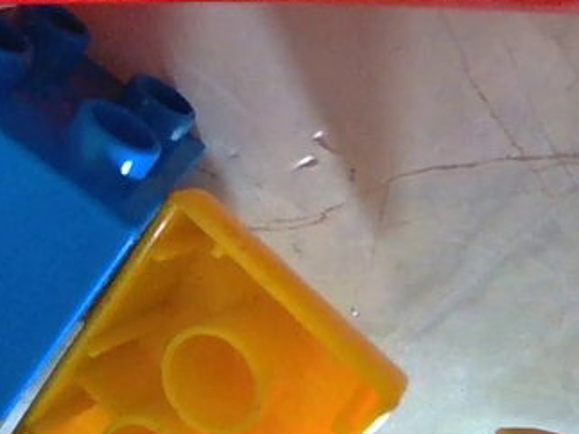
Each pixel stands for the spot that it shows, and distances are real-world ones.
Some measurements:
straight-line distance the spot at (501, 164) to the spot at (239, 54) - 3.7 cm.
the spot at (101, 42) depth value - 9.2 cm.
sensor-to-spot at (501, 164) distance - 9.2 cm.
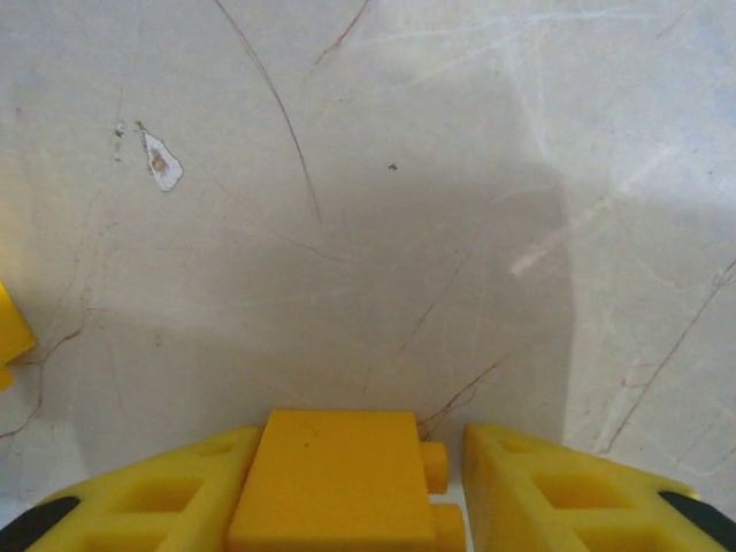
straight-line distance the spot at (552, 491) to the spot at (726, 278) - 5.1 cm.
the spot at (86, 327) depth value - 8.7 cm.
sensor-to-spot at (552, 491) distance - 7.0 cm.
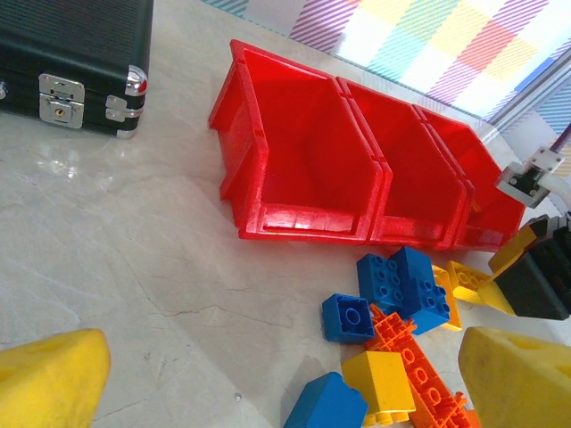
straight-line distance the spot at (390, 63) to the spot at (405, 324) - 57.3 cm.
the spot at (57, 103) depth value - 24.3 cm.
sensor-to-spot at (215, 209) distance - 29.7 cm.
